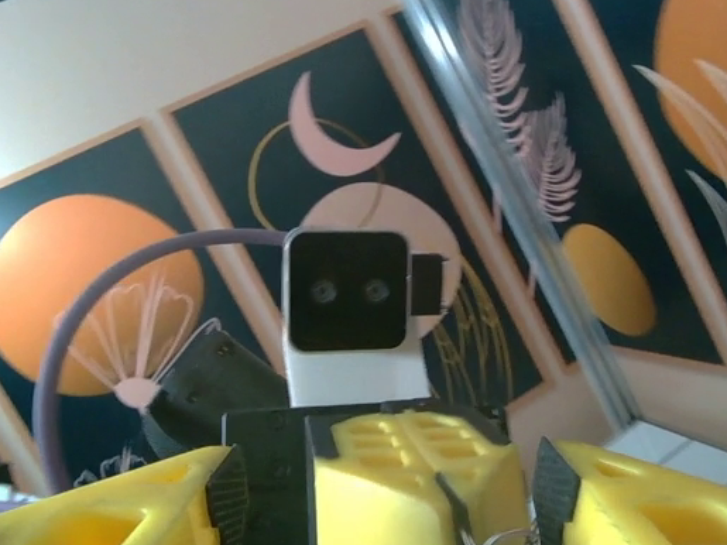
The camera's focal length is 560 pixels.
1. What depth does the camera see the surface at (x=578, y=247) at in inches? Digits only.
31.6
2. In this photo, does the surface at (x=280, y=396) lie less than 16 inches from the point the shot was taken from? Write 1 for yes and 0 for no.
1
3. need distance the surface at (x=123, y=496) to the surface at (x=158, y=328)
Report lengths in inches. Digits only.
28.5
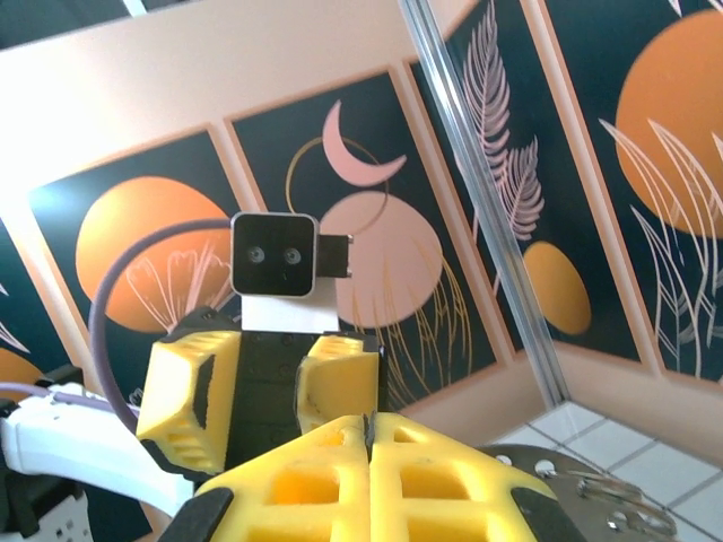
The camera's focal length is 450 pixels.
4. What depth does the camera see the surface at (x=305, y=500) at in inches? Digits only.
2.8
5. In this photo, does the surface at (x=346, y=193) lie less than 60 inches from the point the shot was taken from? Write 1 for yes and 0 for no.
1
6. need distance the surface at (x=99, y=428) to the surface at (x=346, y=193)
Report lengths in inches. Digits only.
23.0
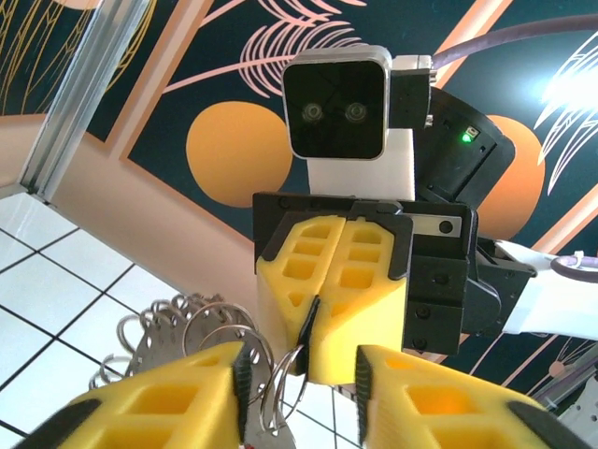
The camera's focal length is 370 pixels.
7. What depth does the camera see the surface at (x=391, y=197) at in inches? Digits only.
7.1
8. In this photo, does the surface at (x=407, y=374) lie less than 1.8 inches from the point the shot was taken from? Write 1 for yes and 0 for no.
0
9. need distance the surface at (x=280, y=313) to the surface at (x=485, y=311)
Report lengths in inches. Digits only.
7.6
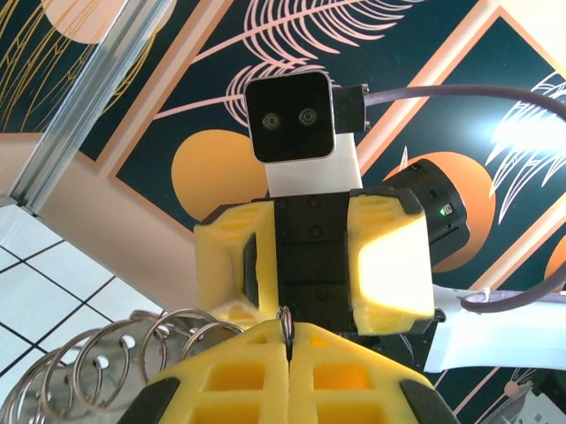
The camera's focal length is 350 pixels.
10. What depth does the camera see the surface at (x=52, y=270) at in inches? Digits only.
19.8
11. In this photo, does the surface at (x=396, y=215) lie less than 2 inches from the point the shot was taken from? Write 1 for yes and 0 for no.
0
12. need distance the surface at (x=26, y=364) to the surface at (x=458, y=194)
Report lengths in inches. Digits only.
17.8
